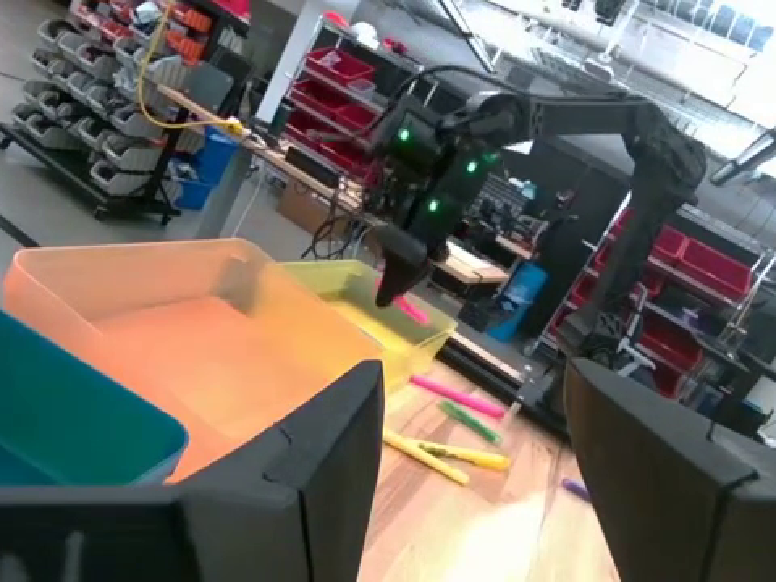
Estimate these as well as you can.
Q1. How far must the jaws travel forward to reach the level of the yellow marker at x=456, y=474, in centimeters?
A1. About 31.5 cm.

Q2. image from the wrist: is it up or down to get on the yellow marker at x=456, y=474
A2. Down.

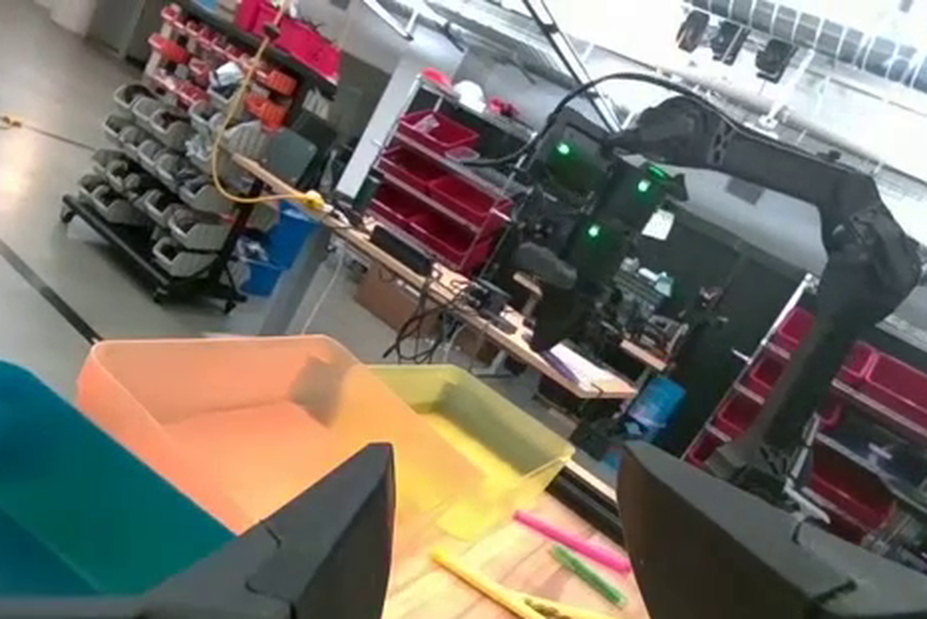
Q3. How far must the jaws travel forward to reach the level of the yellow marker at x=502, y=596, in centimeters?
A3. About 30.8 cm.

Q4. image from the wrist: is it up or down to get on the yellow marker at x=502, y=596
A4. Down.

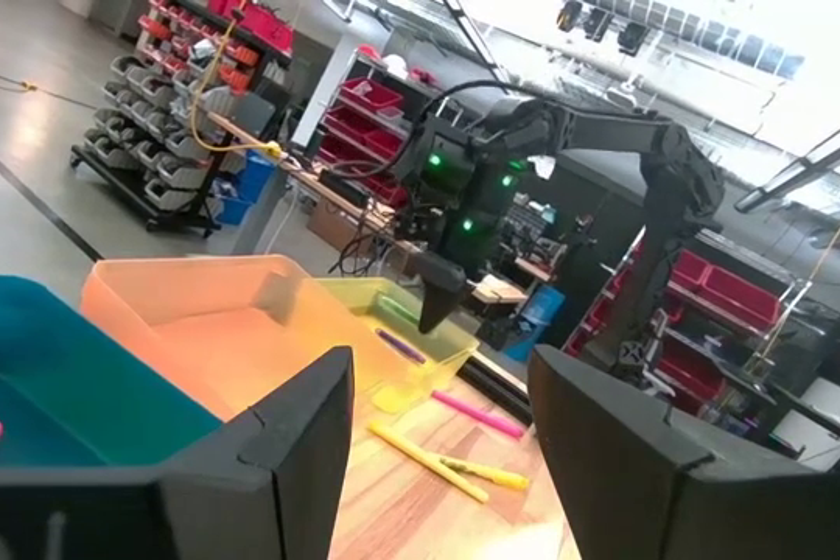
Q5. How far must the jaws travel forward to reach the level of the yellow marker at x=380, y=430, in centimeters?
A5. About 32.7 cm.

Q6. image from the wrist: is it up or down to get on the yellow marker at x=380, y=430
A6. Down.

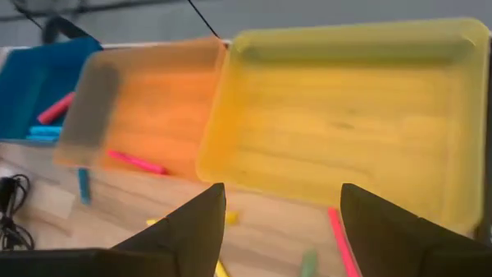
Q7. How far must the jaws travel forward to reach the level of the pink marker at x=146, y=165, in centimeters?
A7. About 26.8 cm.

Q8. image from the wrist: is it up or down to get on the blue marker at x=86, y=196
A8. Down.

